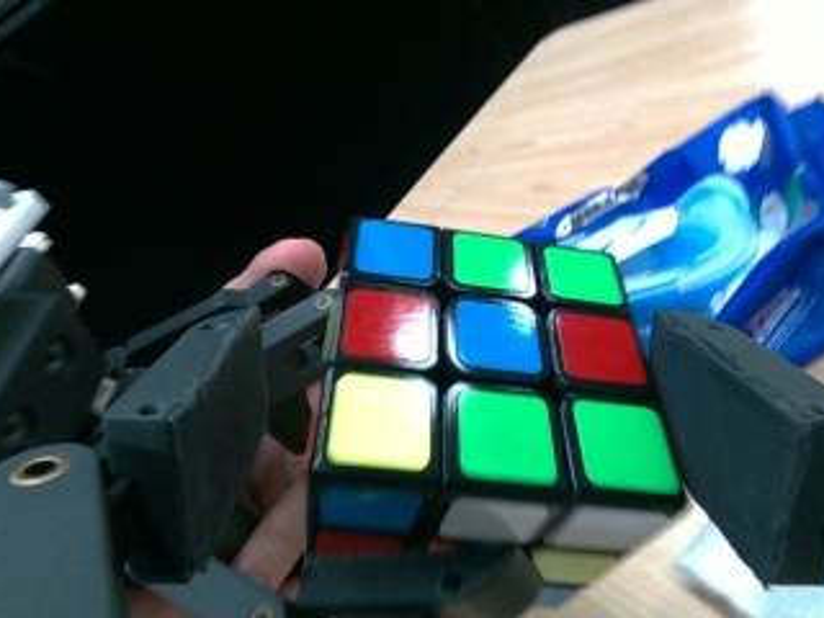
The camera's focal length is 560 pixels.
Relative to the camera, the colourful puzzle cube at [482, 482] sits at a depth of 9 cm.
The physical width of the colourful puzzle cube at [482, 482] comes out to 6 cm.
